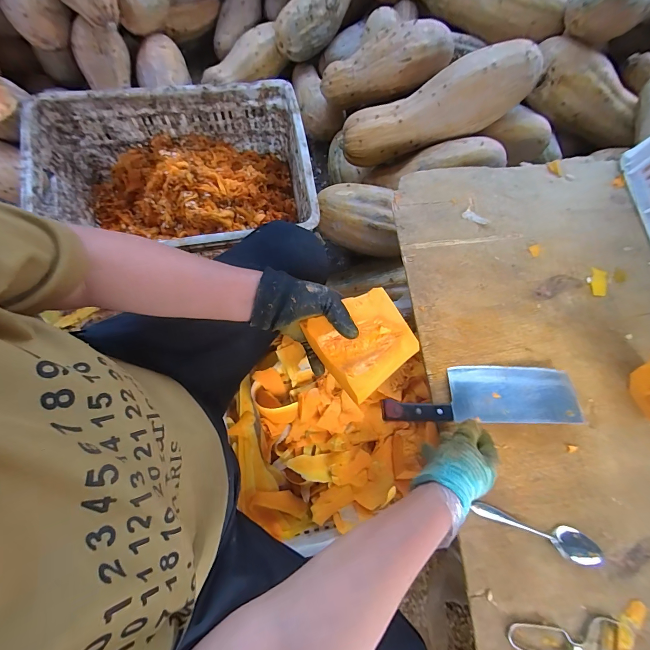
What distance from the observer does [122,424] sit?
0.218 m

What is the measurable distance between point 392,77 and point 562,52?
1.149 ft

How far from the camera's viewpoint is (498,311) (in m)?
0.511

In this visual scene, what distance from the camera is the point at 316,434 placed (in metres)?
0.552

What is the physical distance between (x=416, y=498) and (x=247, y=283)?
281mm

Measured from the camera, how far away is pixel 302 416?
0.541 m

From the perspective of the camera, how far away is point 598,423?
1.531 ft

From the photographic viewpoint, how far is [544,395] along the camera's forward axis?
1.507 ft

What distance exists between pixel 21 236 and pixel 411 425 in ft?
1.747

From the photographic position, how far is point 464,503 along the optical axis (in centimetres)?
32.2

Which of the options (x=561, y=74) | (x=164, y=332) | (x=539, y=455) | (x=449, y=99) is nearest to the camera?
(x=164, y=332)

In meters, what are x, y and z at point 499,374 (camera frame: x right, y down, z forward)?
(0.255, 0.072, 0.475)

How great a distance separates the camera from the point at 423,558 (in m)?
0.291

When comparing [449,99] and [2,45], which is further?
[2,45]

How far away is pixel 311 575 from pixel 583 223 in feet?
2.128

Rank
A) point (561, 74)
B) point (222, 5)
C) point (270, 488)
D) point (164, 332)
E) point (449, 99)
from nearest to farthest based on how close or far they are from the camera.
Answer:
point (164, 332) → point (270, 488) → point (449, 99) → point (561, 74) → point (222, 5)

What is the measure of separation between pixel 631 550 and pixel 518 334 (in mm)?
310

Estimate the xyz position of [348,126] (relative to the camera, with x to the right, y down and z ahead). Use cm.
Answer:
(4.9, -41.7, 68.2)

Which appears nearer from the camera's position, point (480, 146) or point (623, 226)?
point (623, 226)

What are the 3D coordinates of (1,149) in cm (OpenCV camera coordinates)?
(-69.9, -38.0, 70.5)

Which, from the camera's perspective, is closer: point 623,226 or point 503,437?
point 503,437

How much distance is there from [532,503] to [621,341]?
11.27 inches

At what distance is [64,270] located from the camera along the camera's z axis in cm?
24.8
